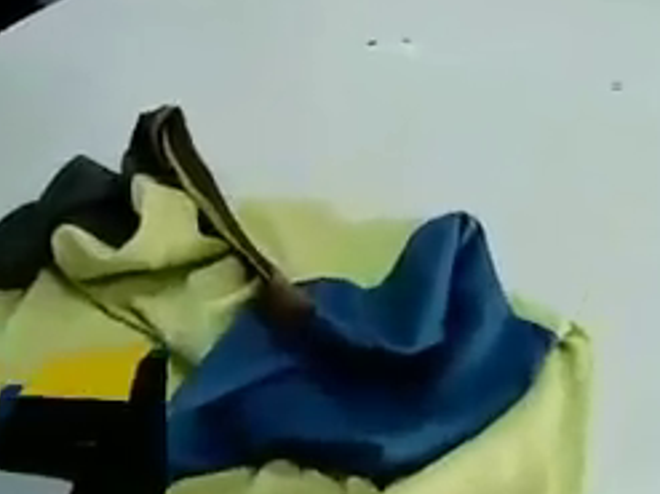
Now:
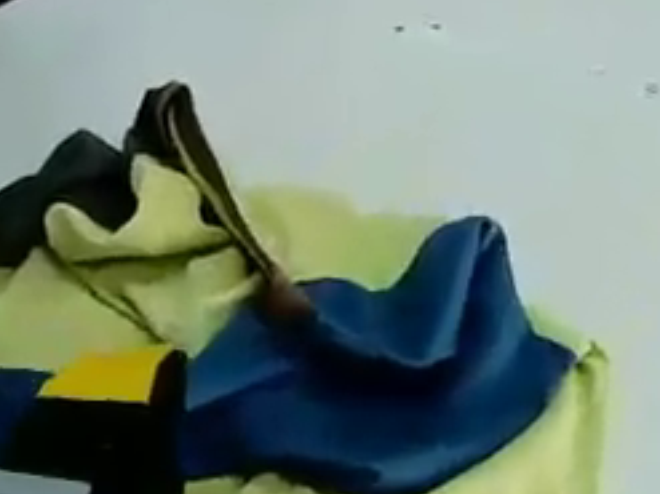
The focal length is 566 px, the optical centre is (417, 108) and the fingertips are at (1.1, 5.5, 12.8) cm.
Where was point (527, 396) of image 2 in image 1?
[513, 375]
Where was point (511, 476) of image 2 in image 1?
[502, 449]
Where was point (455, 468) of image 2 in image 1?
[448, 444]
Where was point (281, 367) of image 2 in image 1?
[284, 362]
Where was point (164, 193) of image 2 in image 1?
[164, 209]
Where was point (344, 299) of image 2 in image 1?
[339, 296]
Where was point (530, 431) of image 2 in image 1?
[517, 407]
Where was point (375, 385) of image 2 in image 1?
[372, 373]
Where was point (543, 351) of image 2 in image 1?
[526, 332]
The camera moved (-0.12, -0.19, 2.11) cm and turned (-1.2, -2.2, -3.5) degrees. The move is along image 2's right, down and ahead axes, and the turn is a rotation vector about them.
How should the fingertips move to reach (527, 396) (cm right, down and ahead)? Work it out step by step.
Match in image 1: (513, 375)
Lens distortion: too large to triangulate
Depth by eye: about 20.5 cm
Right of the camera: about 4.5 cm
Down from the camera: about 11.7 cm
Offset = (right, down, depth) - fingertips = (4.5, 11.7, 20.5) - (1.1, 5.5, 12.8) = (3.4, 6.2, 7.7) cm
Would the fingertips close on that exact spot? no
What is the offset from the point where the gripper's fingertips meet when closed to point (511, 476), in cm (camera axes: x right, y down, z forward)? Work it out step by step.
Match in image 1: (502, 449)
Lens distortion: too large to triangulate
Depth by eye: about 16.9 cm
Right of the camera: about 3.4 cm
Down from the camera: about 13.1 cm
Offset = (right, down, depth) - fingertips = (3.4, 13.1, 16.9) - (1.1, 5.5, 12.8) = (2.3, 7.6, 4.1) cm
Would the fingertips close on that exact spot? no
